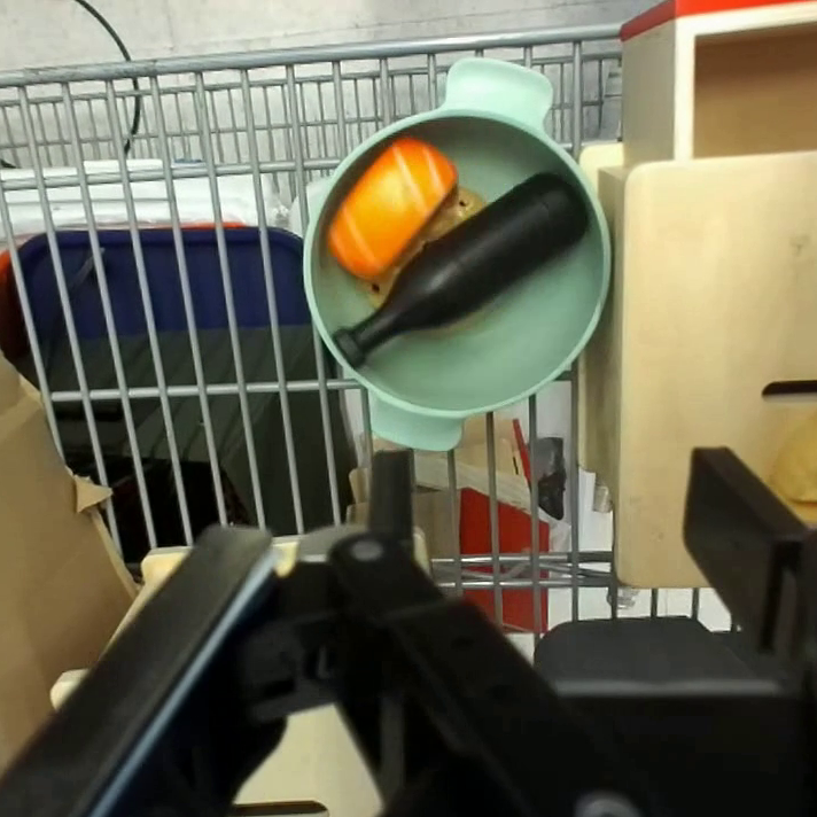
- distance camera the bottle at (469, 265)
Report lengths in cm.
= 32.6
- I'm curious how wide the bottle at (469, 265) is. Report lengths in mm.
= 32
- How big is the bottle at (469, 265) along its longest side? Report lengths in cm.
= 11.1
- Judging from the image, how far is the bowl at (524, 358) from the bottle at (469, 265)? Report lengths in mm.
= 52
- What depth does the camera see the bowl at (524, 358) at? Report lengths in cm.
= 35.6
